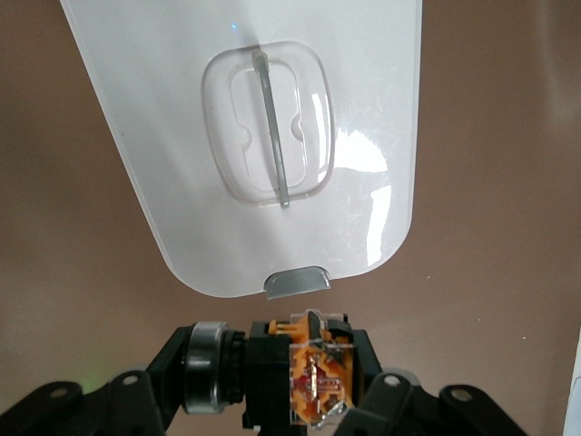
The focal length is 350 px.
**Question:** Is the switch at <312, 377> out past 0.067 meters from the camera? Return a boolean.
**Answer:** true

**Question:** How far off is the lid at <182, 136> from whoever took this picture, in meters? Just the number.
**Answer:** 0.269

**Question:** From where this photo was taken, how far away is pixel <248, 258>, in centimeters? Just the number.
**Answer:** 33.0

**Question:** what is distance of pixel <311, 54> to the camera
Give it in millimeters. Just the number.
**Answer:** 251

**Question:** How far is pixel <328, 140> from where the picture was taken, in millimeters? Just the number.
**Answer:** 284

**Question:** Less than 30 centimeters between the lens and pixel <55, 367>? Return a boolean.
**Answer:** false

